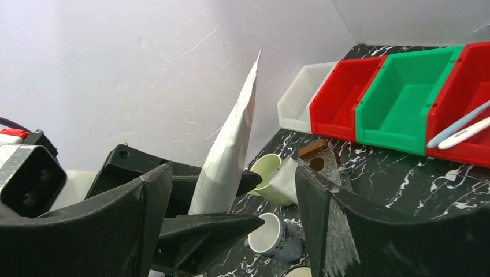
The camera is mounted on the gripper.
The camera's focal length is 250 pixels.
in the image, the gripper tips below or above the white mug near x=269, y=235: above
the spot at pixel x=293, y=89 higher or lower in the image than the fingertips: higher
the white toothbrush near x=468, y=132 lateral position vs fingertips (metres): right 0.315
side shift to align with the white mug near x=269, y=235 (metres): right 0.051
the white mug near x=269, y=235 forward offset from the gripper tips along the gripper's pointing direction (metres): 0.072
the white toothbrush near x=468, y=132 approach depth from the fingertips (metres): 0.140
